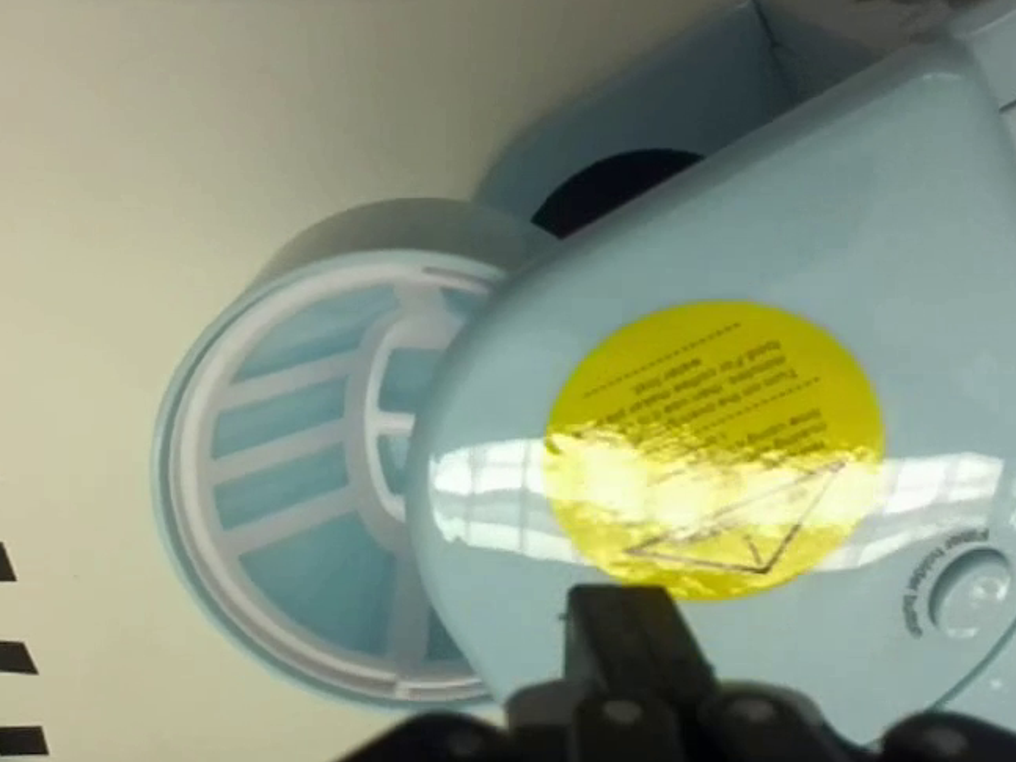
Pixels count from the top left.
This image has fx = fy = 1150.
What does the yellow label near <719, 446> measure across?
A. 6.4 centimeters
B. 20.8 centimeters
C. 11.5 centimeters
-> A
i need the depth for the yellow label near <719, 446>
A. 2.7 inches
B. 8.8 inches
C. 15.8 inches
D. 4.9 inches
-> B
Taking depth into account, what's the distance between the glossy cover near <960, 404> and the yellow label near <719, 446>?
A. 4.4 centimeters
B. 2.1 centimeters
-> A
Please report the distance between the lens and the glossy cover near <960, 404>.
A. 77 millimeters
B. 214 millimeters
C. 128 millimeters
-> B
